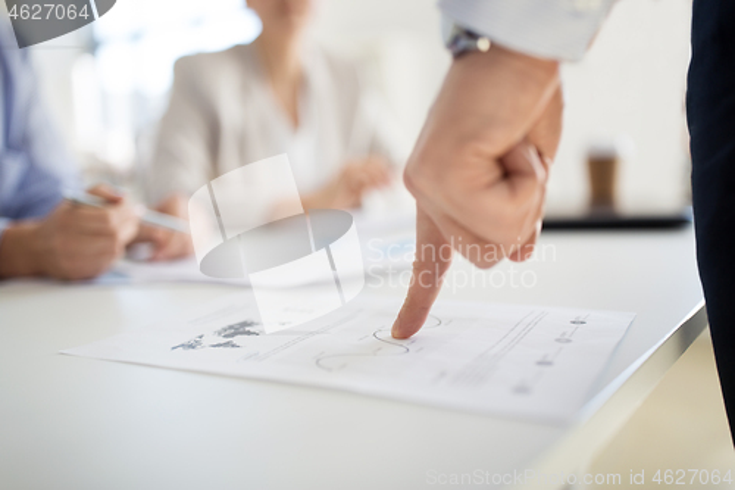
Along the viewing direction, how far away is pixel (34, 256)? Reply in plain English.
I'd estimate 73.6 cm.

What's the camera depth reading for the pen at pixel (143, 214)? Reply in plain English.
Looks like 76.6 cm.

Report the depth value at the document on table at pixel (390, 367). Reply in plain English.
Roughly 37.6 cm.

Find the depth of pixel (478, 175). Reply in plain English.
I'd say 37.4 cm.

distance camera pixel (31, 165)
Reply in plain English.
Roughly 97.7 cm from the viewpoint.

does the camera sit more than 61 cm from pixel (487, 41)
No.

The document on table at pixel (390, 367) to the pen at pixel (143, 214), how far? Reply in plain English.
My estimate is 46.9 cm.

